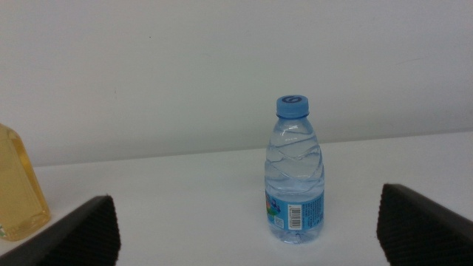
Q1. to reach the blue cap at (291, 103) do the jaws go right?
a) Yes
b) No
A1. a)

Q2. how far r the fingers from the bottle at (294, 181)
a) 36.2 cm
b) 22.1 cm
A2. b)

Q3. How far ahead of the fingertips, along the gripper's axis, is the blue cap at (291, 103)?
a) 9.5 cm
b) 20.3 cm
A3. b)

